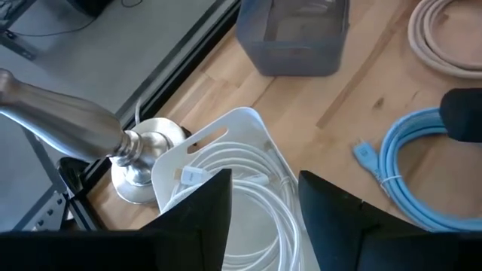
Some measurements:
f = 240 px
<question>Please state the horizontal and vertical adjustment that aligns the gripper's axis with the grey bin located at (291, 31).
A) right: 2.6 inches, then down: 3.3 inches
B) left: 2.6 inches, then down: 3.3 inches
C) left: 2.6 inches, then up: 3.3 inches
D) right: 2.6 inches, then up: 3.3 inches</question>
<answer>D</answer>
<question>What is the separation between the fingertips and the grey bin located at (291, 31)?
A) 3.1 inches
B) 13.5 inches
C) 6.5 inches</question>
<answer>B</answer>
